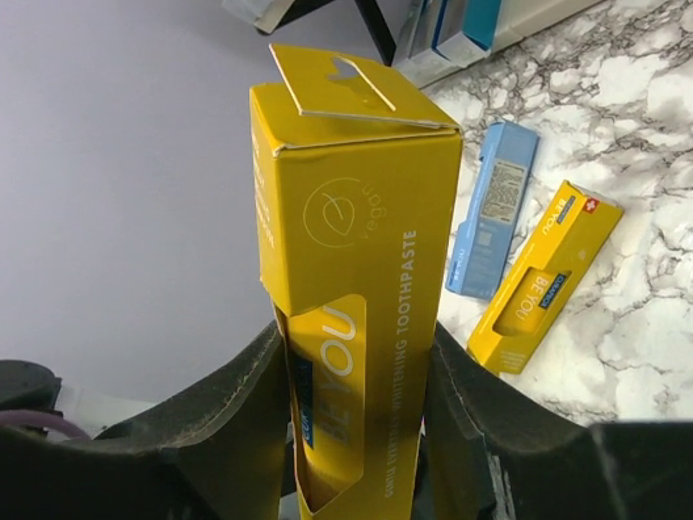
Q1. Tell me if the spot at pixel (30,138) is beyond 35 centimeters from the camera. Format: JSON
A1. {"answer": true}

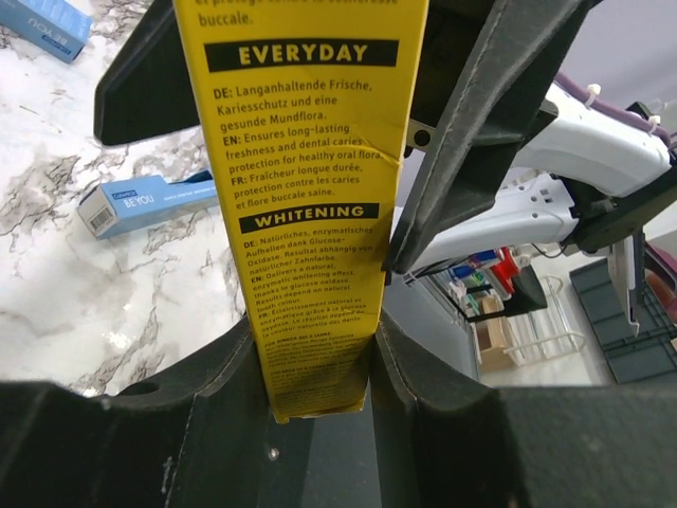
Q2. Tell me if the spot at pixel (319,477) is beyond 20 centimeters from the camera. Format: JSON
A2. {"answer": true}

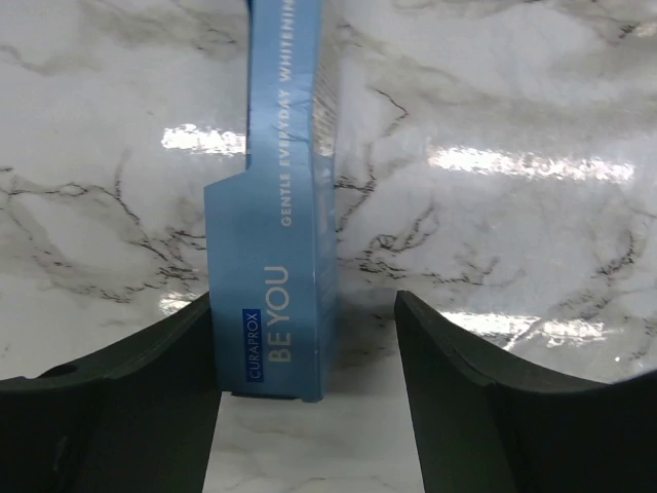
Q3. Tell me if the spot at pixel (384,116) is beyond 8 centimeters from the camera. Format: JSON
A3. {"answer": true}

